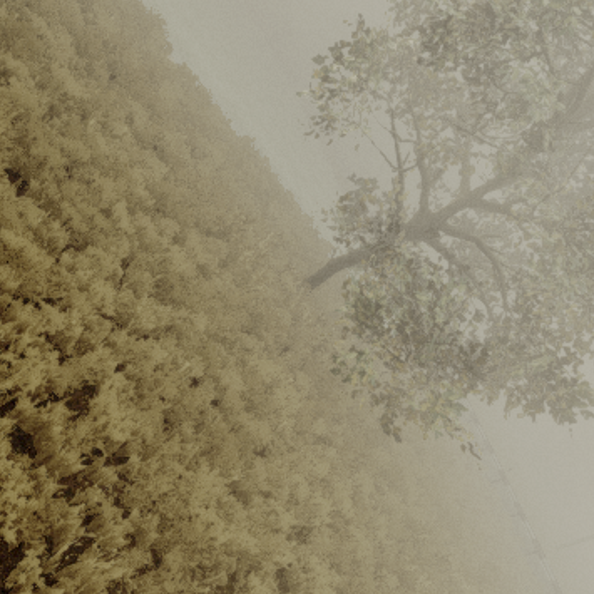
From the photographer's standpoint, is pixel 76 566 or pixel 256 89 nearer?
pixel 76 566

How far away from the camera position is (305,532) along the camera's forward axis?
28.2ft

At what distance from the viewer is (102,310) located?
6517mm

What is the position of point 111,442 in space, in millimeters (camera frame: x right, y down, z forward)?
(-2065, 1612, 5640)

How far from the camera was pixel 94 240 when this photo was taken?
746cm

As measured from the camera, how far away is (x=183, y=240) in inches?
405

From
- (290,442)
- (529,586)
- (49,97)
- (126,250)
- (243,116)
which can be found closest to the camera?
(126,250)

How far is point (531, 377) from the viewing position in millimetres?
11968

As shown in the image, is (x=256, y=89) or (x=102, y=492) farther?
(x=256, y=89)

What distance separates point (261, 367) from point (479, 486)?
20.4 metres

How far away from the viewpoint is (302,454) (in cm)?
948

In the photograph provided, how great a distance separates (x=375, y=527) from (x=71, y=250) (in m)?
7.72

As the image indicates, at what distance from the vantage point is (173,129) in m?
12.1

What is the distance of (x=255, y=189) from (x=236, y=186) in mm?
1667

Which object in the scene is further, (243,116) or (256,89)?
(256,89)

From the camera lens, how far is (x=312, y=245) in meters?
19.7

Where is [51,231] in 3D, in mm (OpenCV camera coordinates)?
(-3139, -821, 6595)

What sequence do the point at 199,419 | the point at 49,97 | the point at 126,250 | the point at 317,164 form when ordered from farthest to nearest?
1. the point at 317,164
2. the point at 49,97
3. the point at 126,250
4. the point at 199,419

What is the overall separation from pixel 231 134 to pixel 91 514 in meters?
15.6

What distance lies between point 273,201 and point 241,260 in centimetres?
662
